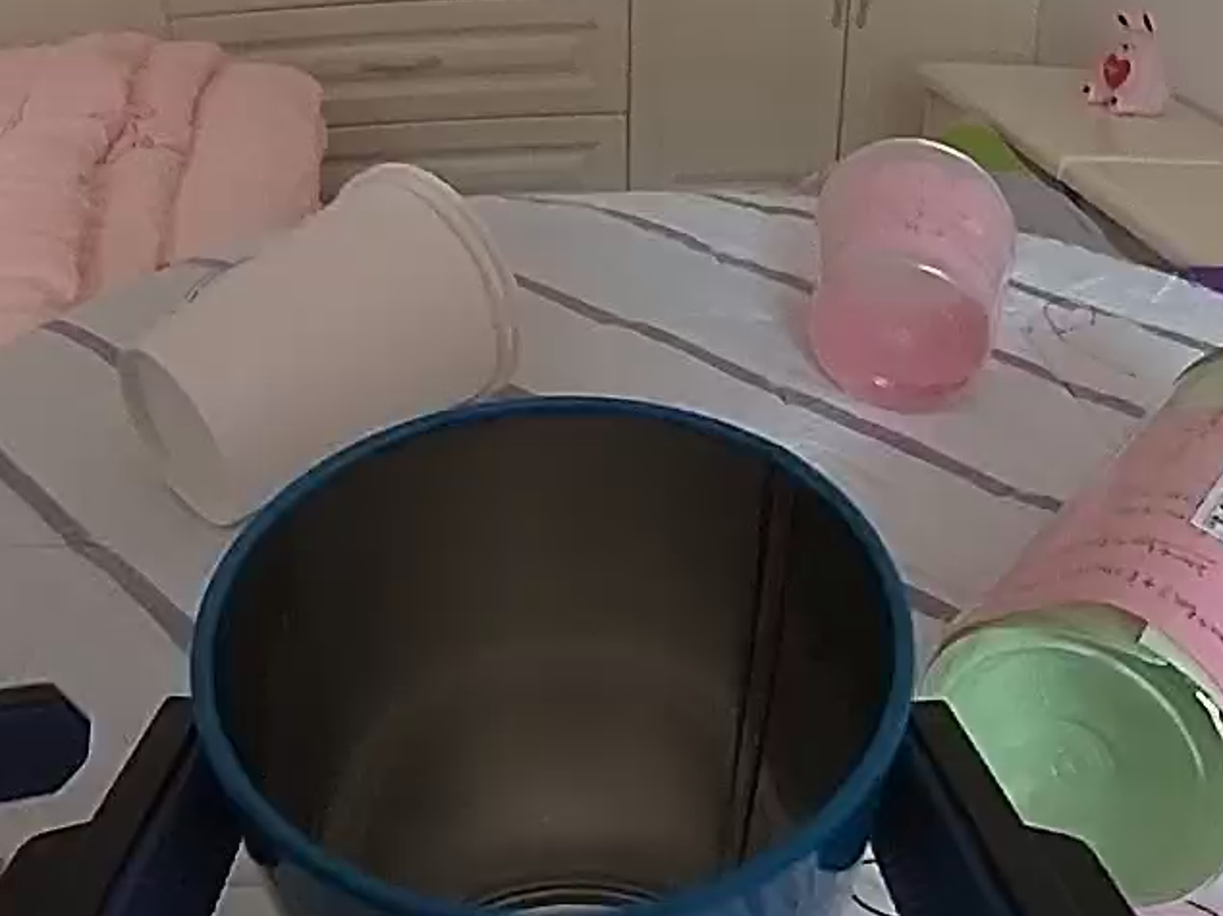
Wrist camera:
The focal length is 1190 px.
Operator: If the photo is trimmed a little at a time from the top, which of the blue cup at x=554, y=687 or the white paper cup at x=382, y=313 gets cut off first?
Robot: The white paper cup
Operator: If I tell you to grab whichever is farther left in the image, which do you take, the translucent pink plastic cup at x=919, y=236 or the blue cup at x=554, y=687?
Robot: The blue cup
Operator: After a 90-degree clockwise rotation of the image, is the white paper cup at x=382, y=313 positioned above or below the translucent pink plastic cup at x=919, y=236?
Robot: Above
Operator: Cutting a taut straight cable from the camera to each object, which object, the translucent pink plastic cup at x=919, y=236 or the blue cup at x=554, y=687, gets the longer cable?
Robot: The translucent pink plastic cup
